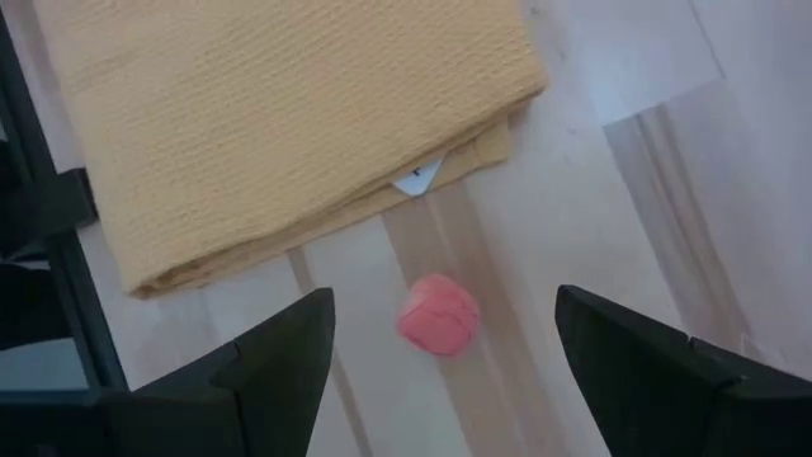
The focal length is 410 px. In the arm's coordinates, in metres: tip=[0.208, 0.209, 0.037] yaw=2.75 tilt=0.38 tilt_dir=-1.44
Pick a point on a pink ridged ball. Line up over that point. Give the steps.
Pink ridged ball: at (438, 319)
Spot straight below the gripper: (461, 275)
Offset right in the picture ≈ -0.007 m
Offset up in the picture ≈ -0.013 m
Picture right, in the arm's axes = (cos(yaw), sin(yaw)) = (cos(2.75), sin(2.75)) = (-0.924, 0.382)
Picture up, in the arm's axes = (-sin(yaw), cos(yaw)) = (-0.382, -0.924)
Move = offset right * picture right + offset up * picture up = -0.007 * (-0.924, 0.382) + (-0.013) * (-0.382, -0.924) = (0.011, 0.009) m
New position = tip + move = (0.208, 0.209) + (0.011, 0.009) = (0.219, 0.218) m
Distance to move = sqrt(0.011^2 + 0.009^2) = 0.014 m
Lined up already (within 0.02 m)? 0.014 < 0.02, so yes
